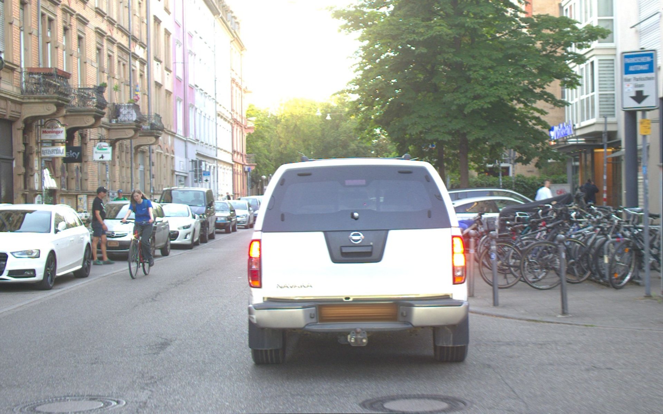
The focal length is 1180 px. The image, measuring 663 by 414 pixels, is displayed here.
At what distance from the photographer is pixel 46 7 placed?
37.3 metres

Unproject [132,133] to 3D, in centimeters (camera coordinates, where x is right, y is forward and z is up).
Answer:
(-816, 4906, 285)

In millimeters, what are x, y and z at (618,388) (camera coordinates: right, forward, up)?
(2216, 9049, -1415)

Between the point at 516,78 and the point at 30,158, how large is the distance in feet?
47.8

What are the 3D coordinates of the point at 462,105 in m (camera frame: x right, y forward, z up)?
(3.89, 34.44, 2.83)

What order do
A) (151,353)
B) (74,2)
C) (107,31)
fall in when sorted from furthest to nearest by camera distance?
(107,31) → (74,2) → (151,353)

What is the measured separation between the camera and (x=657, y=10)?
26155 mm

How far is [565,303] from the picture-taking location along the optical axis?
15730 mm

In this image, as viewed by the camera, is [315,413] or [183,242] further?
[183,242]

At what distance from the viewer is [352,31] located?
38.0 metres

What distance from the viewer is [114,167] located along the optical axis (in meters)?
48.1

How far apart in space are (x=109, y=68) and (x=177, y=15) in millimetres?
19241

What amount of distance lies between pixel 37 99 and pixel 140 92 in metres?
18.4

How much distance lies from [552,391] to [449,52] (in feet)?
86.9

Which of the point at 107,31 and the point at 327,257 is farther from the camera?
the point at 107,31

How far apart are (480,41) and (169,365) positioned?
27.6 m

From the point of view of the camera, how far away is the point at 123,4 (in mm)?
50401

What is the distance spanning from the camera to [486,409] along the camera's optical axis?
326 inches

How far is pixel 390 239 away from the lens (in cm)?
905

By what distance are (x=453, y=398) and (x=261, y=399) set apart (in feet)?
4.64

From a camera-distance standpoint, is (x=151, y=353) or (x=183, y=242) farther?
(x=183, y=242)

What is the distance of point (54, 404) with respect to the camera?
28.9 ft

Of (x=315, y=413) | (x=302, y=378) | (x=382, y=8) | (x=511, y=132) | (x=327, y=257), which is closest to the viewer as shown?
(x=315, y=413)
